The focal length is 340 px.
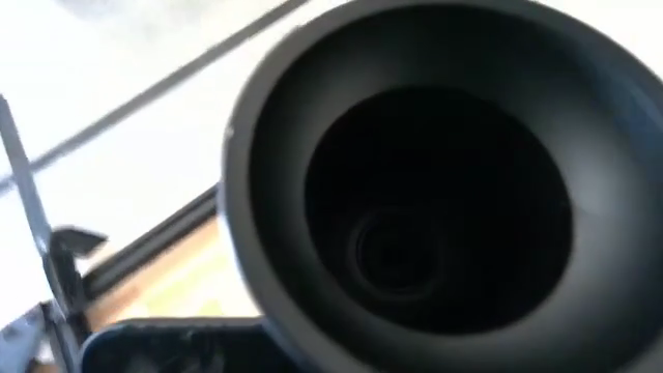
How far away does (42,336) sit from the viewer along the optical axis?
0.280 meters

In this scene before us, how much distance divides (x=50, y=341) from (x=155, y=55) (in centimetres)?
32.7

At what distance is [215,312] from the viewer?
287 mm

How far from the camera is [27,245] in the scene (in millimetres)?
316

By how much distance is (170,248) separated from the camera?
30.8cm

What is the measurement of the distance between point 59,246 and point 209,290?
0.137m

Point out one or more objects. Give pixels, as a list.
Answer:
- black holder (415,197)

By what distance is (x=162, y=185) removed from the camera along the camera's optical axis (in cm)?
34.7

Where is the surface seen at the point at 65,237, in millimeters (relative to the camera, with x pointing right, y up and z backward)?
(-240, -43, -297)

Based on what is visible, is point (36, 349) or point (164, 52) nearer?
point (36, 349)

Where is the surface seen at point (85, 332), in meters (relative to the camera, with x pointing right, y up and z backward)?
(-0.213, -0.122, -0.284)

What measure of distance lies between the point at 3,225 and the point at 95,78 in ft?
0.652

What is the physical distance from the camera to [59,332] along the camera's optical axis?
10.99 inches

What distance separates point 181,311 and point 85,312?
0.086 metres

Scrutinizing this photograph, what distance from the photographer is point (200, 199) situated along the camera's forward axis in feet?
1.052

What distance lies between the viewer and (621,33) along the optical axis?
0.331 m

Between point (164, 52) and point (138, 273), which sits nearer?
point (138, 273)

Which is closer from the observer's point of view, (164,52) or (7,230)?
(7,230)
